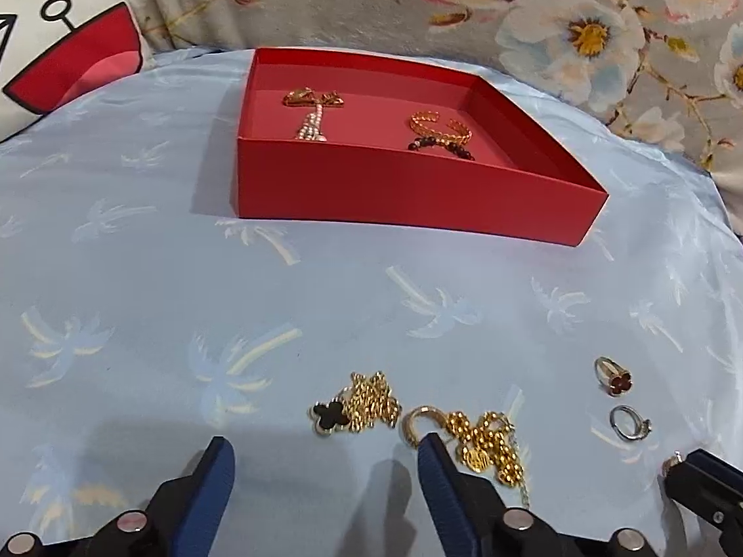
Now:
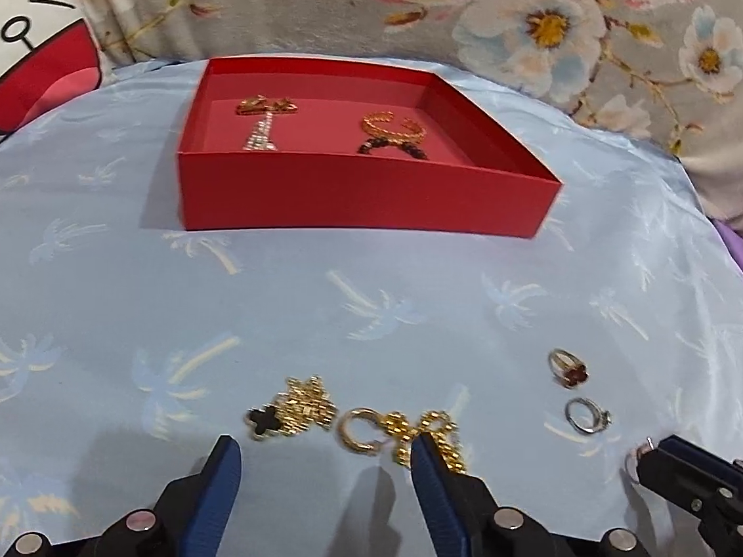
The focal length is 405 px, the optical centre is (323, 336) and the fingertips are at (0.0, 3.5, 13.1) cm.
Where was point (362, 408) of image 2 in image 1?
[425, 406]
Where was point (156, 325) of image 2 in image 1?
[212, 312]
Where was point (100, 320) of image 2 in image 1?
[151, 304]
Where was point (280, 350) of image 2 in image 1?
[340, 344]
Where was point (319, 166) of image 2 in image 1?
[372, 161]
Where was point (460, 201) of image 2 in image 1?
[511, 204]
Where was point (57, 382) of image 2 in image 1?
[105, 368]
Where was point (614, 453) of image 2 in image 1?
[653, 460]
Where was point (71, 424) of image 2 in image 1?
[119, 412]
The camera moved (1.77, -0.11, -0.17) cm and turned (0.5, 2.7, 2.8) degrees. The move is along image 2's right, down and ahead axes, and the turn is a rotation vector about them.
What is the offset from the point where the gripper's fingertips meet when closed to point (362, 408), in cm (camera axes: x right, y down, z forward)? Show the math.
In image 1: (425, 406)
Lens distortion: too large to triangulate
Depth by eye ≈ 15.3 cm
Right of the camera = (x - centre x) * depth / focal length = (362 - 323) * 15.3 / 405 = 1.5 cm
Down from the camera = (y - centre y) * depth / focal length = (408 - 336) * 15.3 / 405 = 2.7 cm
Offset = (right, down, depth) - fingertips = (1.5, 2.7, 15.3) - (0.0, 3.5, 13.1) = (1.5, -0.8, 2.2) cm
If I closed now, would that point be between the fingertips? no
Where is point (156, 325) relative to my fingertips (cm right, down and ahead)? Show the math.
In image 1: (212, 312)
Lens distortion: too large to triangulate
Depth by eye ≈ 16.6 cm
Right of the camera ≈ -7.3 cm
Down from the camera ≈ -0.5 cm
Offset = (right, down, depth) - fingertips = (-7.3, -0.5, 16.6) - (0.0, 3.5, 13.1) = (-7.3, -4.0, 3.5) cm
If I closed now, would that point be between the fingertips? no
